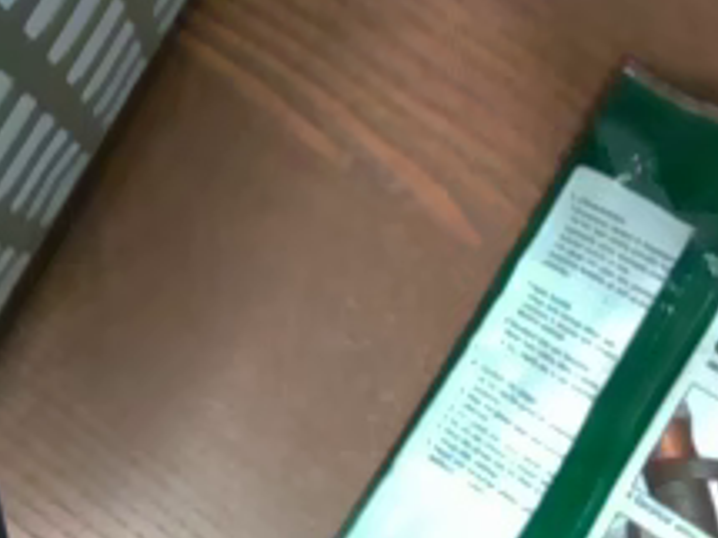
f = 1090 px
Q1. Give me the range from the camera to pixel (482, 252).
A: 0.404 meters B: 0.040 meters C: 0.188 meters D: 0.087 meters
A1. A

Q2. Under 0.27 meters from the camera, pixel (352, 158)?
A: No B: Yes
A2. A

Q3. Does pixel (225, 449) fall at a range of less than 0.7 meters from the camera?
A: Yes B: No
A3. A

